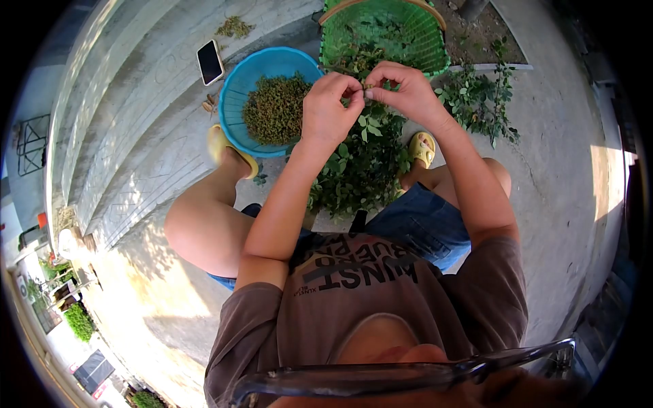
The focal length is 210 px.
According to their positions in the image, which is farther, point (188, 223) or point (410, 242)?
point (410, 242)

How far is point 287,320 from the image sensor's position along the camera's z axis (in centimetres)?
21.9

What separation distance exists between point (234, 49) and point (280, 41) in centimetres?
15.3

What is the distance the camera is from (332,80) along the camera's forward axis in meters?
0.231

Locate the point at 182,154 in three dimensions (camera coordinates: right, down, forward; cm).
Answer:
(-62.0, -26.0, 75.7)

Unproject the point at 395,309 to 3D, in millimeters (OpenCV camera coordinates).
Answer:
(91, 119, 230)

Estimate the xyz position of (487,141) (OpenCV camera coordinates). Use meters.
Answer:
(0.740, -0.320, 0.681)

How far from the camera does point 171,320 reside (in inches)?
55.96

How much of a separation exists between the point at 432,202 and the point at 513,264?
22.4 cm

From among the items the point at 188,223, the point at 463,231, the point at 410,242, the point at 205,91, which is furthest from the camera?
the point at 205,91

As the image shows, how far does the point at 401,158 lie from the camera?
70.1 cm

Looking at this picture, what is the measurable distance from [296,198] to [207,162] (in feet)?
2.092

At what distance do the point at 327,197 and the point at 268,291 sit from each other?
0.547m

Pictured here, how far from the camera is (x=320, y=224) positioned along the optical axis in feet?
2.960

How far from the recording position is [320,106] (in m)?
0.236

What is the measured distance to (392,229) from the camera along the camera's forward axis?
45.9cm

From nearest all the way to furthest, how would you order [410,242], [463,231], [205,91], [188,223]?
[188,223] → [463,231] → [410,242] → [205,91]

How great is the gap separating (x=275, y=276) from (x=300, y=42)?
0.735m

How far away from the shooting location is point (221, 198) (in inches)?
15.49

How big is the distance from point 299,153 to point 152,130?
0.790m

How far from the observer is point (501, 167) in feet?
0.887

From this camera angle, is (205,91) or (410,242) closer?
(410,242)
